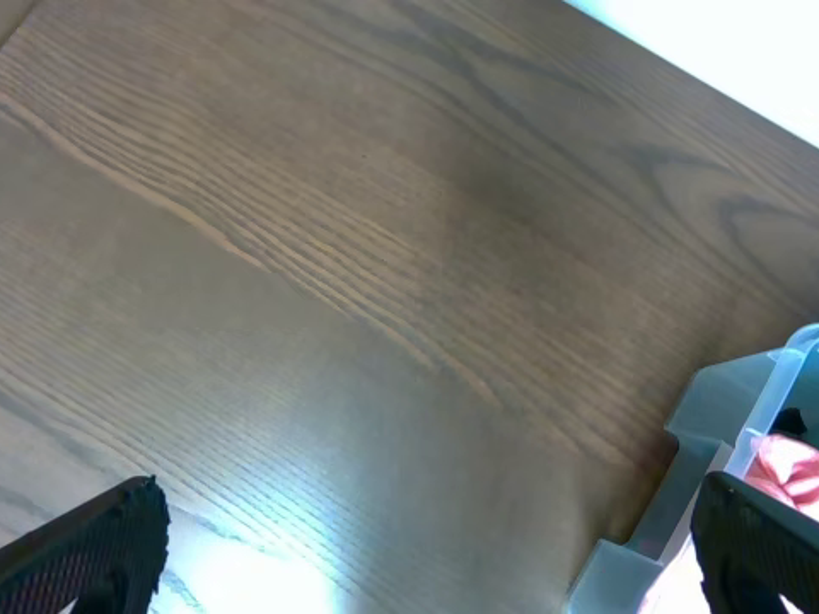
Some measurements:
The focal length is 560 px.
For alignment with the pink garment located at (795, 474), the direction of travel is right.
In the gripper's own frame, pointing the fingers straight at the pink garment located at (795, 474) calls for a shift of 23.4 cm to the right and 16.8 cm down.
